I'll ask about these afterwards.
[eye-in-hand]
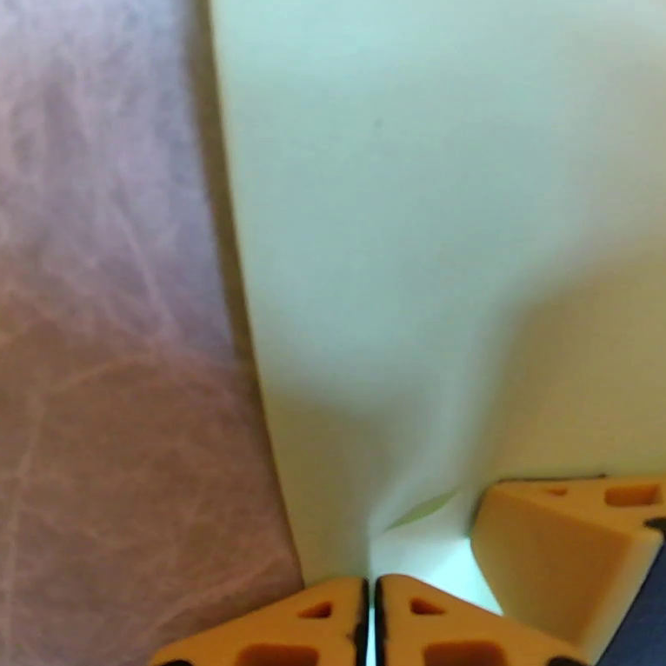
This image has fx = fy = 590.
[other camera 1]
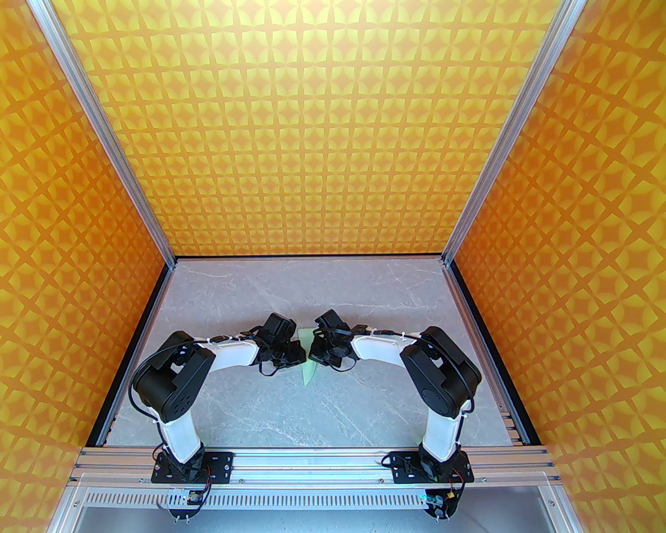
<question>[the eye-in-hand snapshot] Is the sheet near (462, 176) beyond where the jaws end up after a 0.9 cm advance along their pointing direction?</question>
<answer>Yes</answer>
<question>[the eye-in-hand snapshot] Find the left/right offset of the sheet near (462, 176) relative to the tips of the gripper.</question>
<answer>2.2 cm right</answer>
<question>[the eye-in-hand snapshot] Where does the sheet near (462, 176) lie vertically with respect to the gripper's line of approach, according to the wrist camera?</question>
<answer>6.0 cm up</answer>
